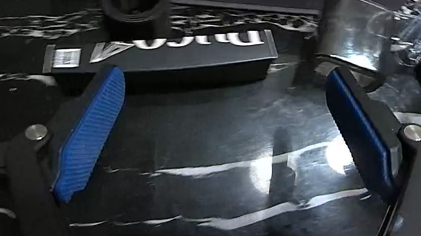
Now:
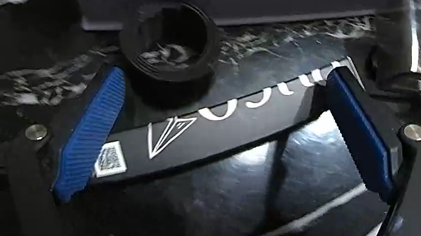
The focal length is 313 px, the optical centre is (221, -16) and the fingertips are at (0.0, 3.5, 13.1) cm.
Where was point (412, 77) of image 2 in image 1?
[328, 61]
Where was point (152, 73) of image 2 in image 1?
[116, 16]
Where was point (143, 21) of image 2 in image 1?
out of view
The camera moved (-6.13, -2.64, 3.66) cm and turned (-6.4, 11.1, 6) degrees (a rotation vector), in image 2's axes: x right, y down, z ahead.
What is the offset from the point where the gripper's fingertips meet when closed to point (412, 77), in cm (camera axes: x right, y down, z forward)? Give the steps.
Match in image 1: (328, 61)
Lens distortion: too large to triangulate
Estimated depth ≈ 12.2 cm
Right of the camera ≈ 8.9 cm
Down from the camera ≈ 4.4 cm
From the fingertips = (right, down, depth) - fingertips = (8.9, 4.4, 12.2) - (0.0, 3.5, 13.1) = (8.9, 0.9, -0.9) cm
If I closed now, would that point be between the fingertips? no
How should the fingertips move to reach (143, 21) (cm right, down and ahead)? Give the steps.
Match in image 1: out of view, so can't triangulate
Estimated depth ≈ 12.7 cm
Right of the camera = (x - centre x) * depth / focal length = (143 - 221) * 12.7 / 313 = -3.2 cm
Down from the camera = (y - centre y) * depth / focal length = (21 - (-16)) * 12.7 / 313 = 1.5 cm
From the fingertips = (right, down, depth) - fingertips = (-3.2, 1.5, 12.7) - (0.0, 3.5, 13.1) = (-3.2, -2.0, -0.4) cm
If I closed now, would that point be between the fingertips? no
